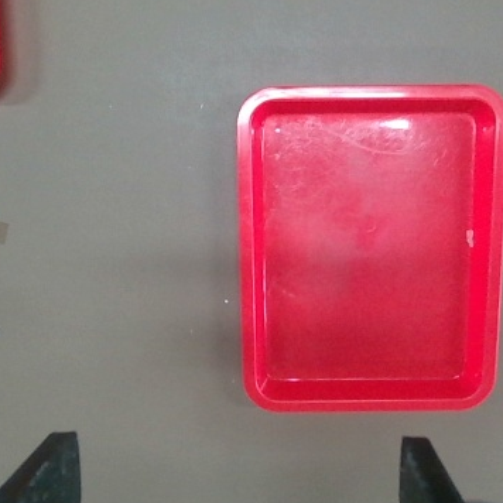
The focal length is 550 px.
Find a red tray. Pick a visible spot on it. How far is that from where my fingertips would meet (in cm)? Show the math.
Where the fingertips would meet: at (245, 448), depth ≈ 16.4 cm
Red tray: at (373, 184), depth ≈ 56.4 cm
Ahead = object depth − fingertip depth = 56.4 − 16.4 = 40.0 cm
Right of the fingertips ≈ 10.6 cm
Down from the fingertips ≈ -12.7 cm
Total distance = √(ahead² + right² + down²) = √(40.0² + 10.6² + (-12.7)²) = 43.3 cm
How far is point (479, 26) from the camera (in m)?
0.54
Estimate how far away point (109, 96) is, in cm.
55.5
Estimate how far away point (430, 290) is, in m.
0.58
